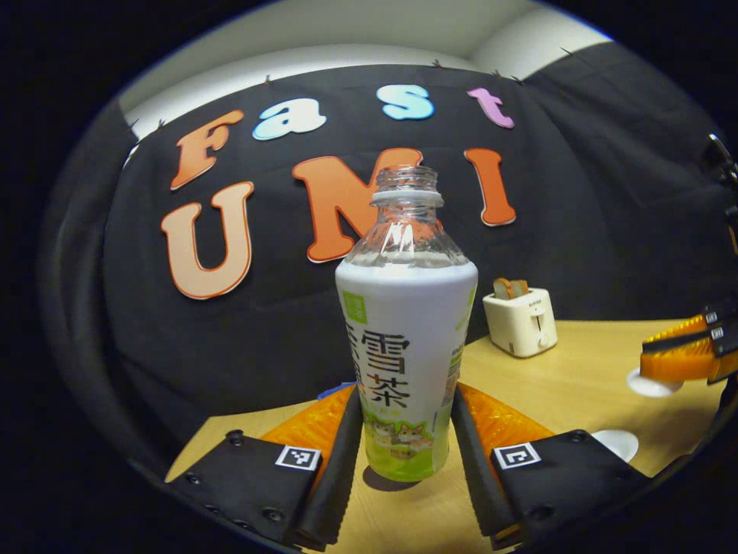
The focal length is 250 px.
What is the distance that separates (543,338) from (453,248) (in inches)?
20.91

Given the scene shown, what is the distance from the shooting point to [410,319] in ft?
0.27

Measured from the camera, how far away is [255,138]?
59.3 cm

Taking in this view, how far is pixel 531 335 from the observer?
451mm

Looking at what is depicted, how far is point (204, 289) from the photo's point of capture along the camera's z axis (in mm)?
523

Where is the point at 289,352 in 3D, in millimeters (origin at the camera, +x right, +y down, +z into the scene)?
(-200, 208, 558)

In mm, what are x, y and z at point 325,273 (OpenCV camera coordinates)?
(-103, -9, 574)

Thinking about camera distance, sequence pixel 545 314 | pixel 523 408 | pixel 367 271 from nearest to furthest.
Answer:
1. pixel 367 271
2. pixel 523 408
3. pixel 545 314

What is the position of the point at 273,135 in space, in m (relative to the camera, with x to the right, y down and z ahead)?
(-0.311, -0.487, 0.594)

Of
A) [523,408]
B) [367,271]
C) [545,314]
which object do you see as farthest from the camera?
[545,314]

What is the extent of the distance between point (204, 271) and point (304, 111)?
624mm

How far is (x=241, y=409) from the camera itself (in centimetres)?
52.6

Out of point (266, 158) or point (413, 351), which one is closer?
point (413, 351)

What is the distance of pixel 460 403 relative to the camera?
10.6 centimetres

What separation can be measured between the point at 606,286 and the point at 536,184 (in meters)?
0.48

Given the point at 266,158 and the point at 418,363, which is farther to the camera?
the point at 266,158

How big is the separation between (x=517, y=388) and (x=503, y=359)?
0.492ft

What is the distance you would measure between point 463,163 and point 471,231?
0.26 metres

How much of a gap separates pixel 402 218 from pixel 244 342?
588mm

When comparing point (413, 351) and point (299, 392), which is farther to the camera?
point (299, 392)

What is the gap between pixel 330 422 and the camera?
0.313 feet

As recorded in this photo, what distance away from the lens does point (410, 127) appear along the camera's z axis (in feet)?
2.10

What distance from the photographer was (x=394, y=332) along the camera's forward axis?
84 mm
